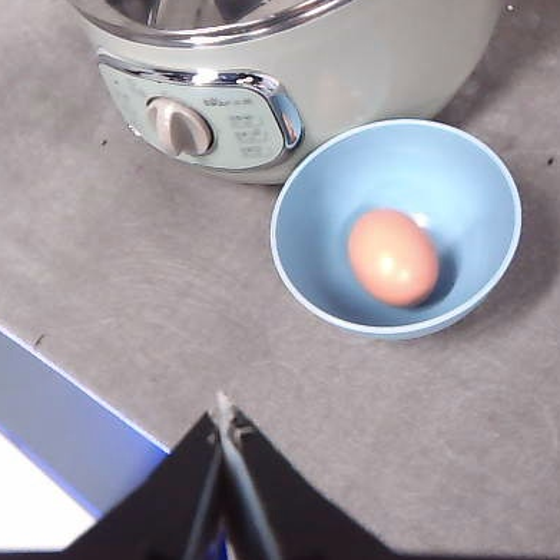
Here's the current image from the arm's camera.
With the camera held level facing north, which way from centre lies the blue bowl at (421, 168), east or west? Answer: east
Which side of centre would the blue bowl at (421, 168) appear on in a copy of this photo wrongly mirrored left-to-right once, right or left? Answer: left
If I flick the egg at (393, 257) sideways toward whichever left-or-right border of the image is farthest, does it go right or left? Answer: left
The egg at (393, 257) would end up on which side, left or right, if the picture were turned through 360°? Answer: right
